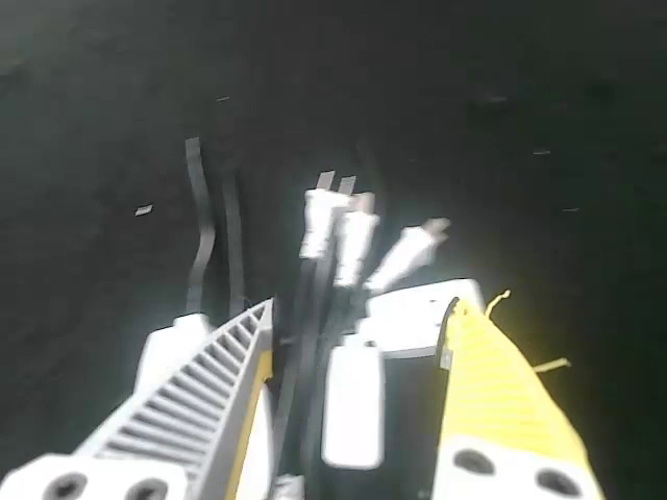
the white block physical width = 2.6 cm
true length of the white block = 5.6 cm
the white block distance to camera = 20.2 cm
